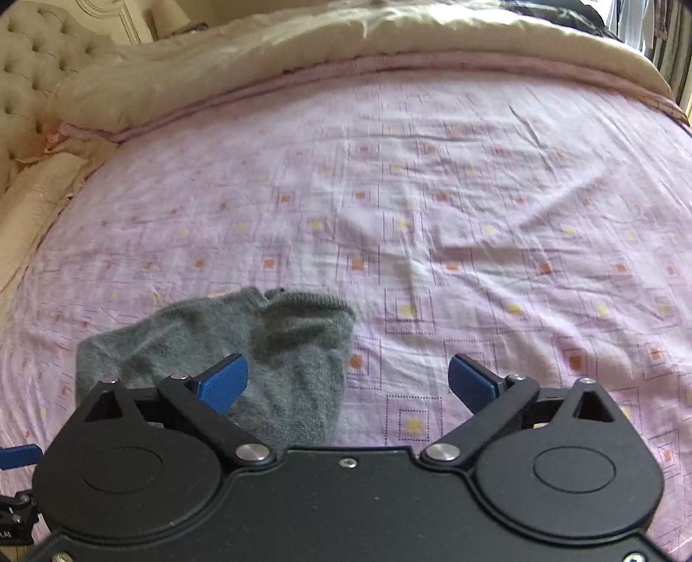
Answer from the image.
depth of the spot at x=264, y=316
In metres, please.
0.242 m.

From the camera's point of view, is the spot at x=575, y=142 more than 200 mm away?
Yep.

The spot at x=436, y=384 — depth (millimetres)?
198 mm.

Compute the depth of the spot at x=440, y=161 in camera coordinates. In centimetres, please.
33.1 cm.

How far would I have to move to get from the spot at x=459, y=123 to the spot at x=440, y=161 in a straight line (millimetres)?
99 mm.

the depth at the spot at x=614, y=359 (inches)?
6.8 in.

